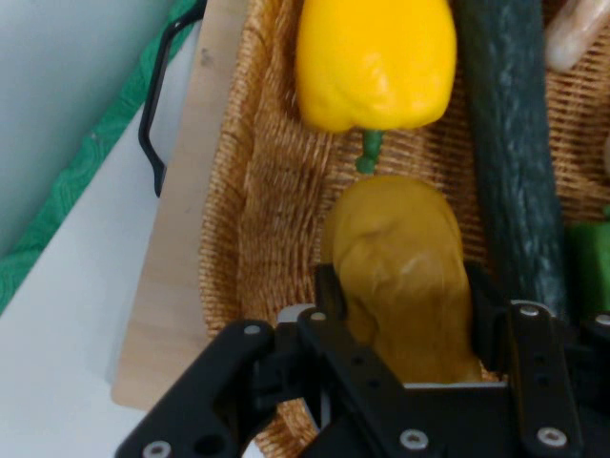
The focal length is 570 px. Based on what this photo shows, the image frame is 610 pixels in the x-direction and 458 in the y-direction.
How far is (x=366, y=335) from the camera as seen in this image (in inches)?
6.74

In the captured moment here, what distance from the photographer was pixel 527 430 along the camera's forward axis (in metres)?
0.095

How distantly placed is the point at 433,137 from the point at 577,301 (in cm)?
11.0

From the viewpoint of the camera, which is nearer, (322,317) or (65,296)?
(322,317)

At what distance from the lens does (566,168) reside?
30.9cm

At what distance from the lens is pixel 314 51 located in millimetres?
249

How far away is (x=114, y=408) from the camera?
308mm

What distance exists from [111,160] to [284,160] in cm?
10.1

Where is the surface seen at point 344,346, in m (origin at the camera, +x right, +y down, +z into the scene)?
(0.008, 0.026, 0.126)

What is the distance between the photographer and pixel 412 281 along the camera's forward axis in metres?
0.172

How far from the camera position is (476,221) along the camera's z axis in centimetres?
30.7

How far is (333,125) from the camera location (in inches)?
10.36

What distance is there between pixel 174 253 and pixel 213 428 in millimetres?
216

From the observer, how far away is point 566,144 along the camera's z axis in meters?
0.309

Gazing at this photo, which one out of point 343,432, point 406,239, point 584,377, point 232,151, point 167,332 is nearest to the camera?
point 343,432

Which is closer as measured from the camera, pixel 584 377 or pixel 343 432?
pixel 343 432

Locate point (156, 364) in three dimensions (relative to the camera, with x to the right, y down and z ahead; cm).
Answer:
(-7.8, 7.1, 30.5)

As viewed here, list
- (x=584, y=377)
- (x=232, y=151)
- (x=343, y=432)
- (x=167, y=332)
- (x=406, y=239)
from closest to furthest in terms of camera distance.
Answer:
(x=343, y=432), (x=584, y=377), (x=406, y=239), (x=232, y=151), (x=167, y=332)

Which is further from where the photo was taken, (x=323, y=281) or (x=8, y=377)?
(x=8, y=377)

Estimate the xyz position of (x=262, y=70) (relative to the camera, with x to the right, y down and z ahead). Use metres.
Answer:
(-0.020, -0.073, 0.266)

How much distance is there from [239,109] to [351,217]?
0.285 ft

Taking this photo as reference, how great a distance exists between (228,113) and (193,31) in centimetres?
10.9

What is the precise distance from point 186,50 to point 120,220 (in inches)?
4.05
